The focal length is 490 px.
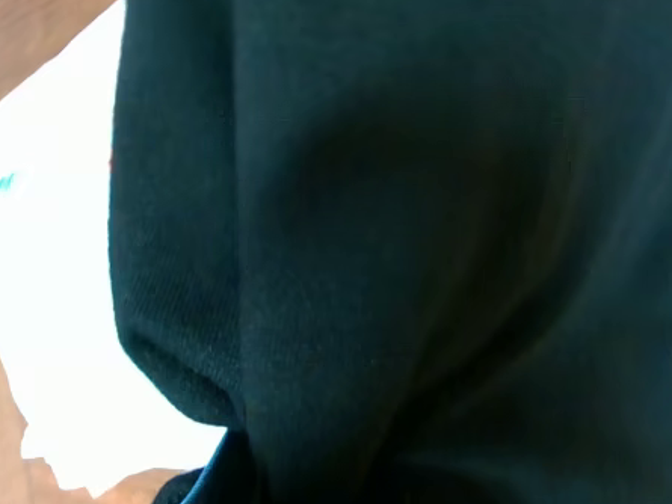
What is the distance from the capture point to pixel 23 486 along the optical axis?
19.58 inches

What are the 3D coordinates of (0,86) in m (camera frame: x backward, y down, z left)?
(-0.457, -0.163, 0.329)

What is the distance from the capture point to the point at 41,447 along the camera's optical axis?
34.1cm

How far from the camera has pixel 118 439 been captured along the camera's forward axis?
0.317 meters

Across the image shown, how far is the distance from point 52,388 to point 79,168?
0.152 metres

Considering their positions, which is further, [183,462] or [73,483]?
[73,483]

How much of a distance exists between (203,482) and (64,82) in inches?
12.00

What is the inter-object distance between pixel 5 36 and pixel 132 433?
1.301 ft

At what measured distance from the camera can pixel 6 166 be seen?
299mm

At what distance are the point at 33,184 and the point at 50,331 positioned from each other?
93 mm

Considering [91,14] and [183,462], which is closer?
[183,462]

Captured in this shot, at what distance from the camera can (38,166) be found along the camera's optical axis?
286 mm

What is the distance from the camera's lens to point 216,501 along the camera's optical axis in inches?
2.26

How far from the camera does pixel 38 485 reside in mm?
497

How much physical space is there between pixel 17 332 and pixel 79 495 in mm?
246

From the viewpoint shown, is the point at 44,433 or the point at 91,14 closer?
the point at 44,433

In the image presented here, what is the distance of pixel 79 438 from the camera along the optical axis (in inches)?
12.84

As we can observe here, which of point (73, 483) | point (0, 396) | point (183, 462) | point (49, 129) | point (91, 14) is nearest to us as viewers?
point (49, 129)

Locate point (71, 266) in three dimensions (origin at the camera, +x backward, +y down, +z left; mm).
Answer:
(-285, 9, 159)

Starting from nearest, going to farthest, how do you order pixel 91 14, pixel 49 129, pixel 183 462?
pixel 49 129, pixel 183 462, pixel 91 14

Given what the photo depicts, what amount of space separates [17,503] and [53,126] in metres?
0.433

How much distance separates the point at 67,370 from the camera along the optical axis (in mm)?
305

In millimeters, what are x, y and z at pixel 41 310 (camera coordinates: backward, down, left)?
(-300, 37, 188)
